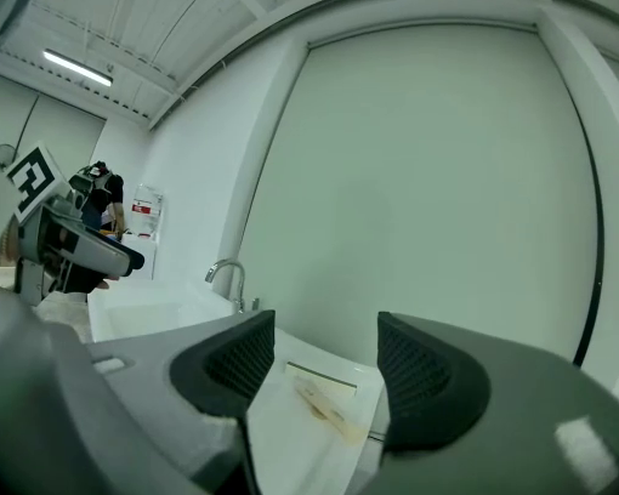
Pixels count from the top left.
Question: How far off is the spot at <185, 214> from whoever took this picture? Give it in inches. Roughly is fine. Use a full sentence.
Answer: From the lens, the spot at <185, 214> is about 43 inches away.

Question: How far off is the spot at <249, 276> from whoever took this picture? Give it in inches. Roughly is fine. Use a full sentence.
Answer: From the lens, the spot at <249, 276> is about 35 inches away.

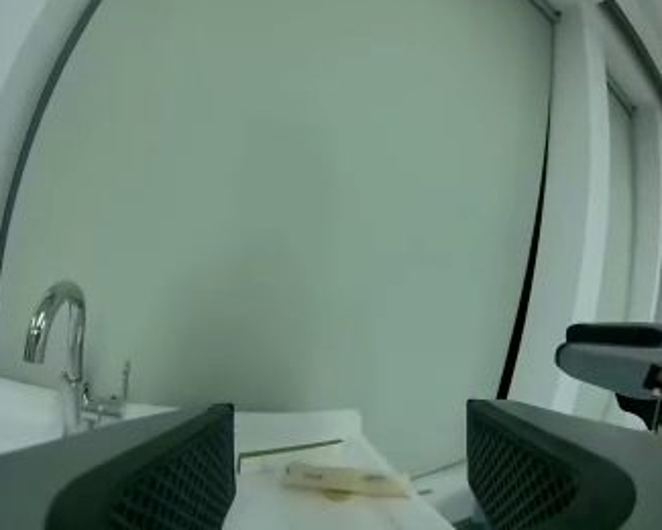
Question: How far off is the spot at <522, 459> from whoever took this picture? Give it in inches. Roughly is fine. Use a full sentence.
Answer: From the lens, the spot at <522, 459> is about 2 inches away.

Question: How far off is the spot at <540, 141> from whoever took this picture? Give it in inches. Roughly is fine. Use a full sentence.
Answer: From the lens, the spot at <540, 141> is about 41 inches away.

